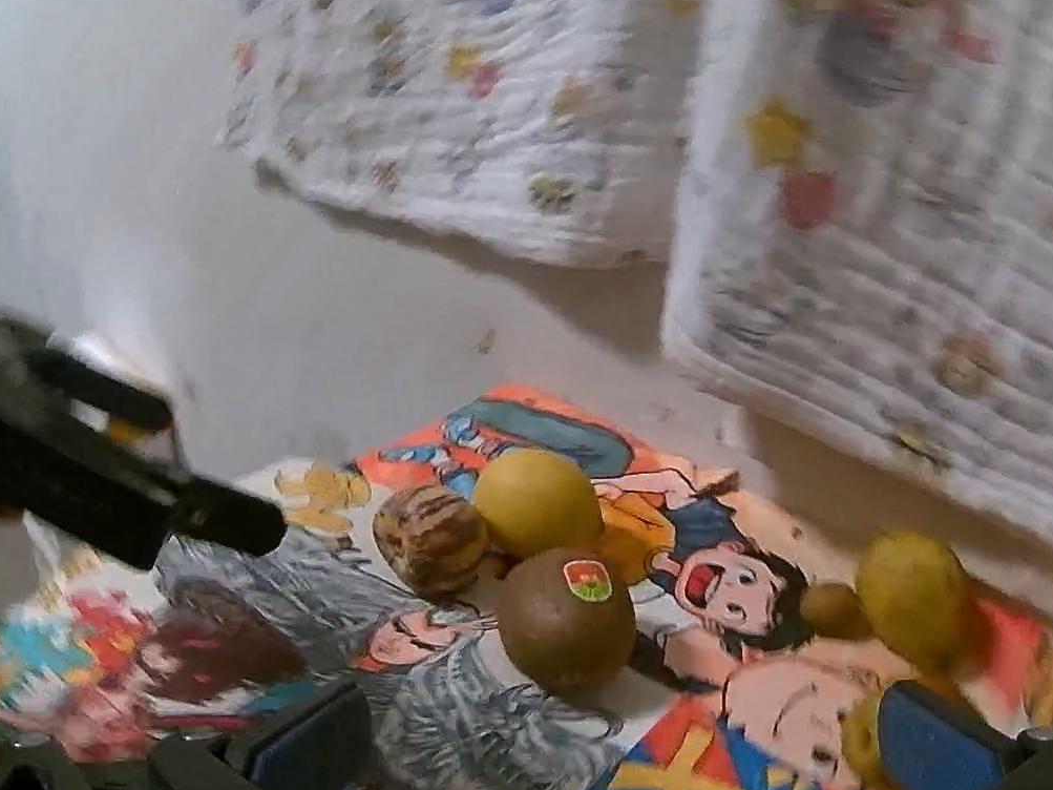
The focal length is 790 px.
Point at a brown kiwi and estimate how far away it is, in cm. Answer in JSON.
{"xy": [565, 610], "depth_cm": 30.5}
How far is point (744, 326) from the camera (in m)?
0.338
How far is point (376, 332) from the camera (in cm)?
61.7
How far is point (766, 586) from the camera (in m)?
0.403
